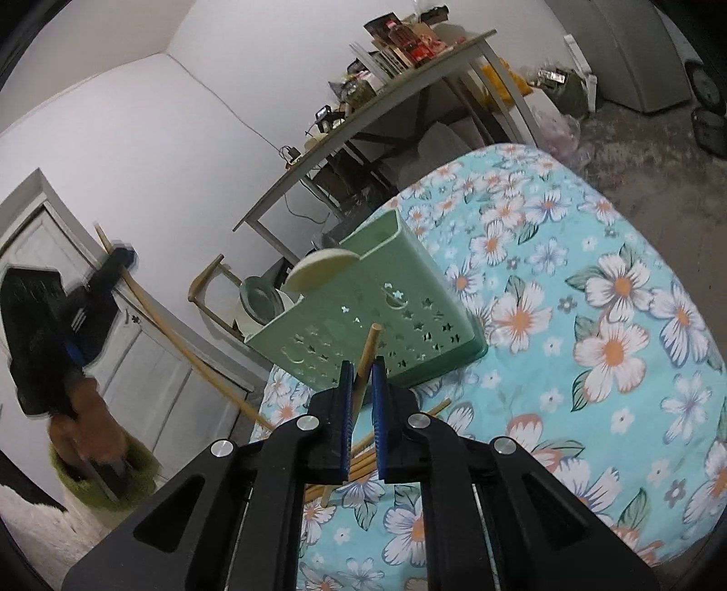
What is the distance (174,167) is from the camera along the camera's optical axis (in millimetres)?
1404

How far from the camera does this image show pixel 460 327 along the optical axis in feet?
0.739

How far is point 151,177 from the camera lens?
1.266 metres

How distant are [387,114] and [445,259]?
159.5 centimetres

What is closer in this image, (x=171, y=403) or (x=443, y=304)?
(x=443, y=304)

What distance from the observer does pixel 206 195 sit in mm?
1562

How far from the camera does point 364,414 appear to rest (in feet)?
0.916

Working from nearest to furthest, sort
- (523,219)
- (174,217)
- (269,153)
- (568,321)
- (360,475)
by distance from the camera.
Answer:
(568,321), (360,475), (523,219), (174,217), (269,153)

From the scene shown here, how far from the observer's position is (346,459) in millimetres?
72

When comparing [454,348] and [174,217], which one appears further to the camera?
[174,217]

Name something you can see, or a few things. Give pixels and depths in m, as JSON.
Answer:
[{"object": "pale round spoon", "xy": [320, 268], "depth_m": 0.194}, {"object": "white door", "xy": [136, 345], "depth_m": 1.225}]

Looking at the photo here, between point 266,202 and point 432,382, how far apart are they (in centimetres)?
99.6

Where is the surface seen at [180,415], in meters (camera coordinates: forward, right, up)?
(1.301, -1.060, -0.678)

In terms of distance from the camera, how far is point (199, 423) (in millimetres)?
1373

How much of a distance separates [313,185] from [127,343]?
4.774ft

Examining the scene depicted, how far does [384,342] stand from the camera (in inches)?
9.48

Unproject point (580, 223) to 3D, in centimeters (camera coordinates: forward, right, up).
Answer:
(22.1, 23.5, 8.2)

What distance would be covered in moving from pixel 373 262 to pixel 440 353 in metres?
0.112
